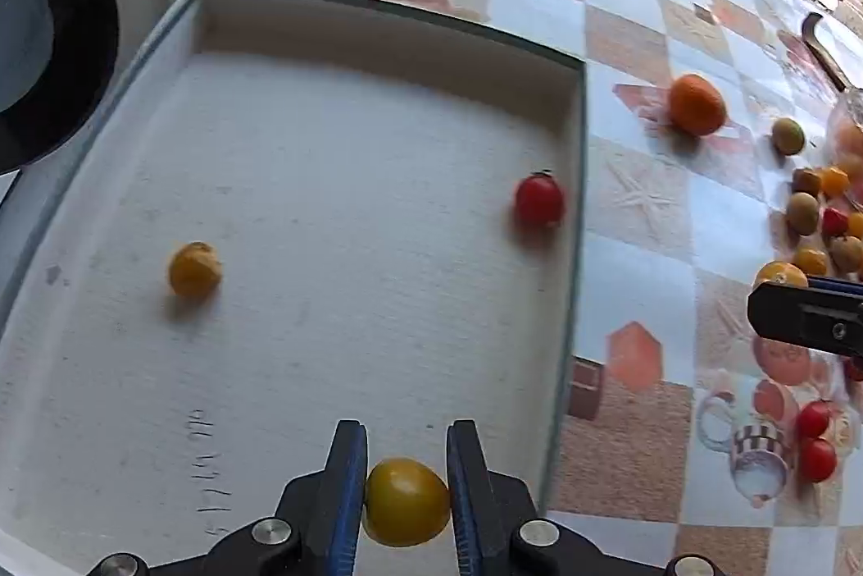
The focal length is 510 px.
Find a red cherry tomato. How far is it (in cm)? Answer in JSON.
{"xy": [541, 205], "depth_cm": 21.1}
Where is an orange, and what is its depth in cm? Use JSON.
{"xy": [696, 106], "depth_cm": 24.2}
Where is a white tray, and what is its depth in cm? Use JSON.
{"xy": [350, 146], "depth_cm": 22.6}
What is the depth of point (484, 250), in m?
0.217
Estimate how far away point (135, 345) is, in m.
0.183
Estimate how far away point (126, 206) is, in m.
0.204
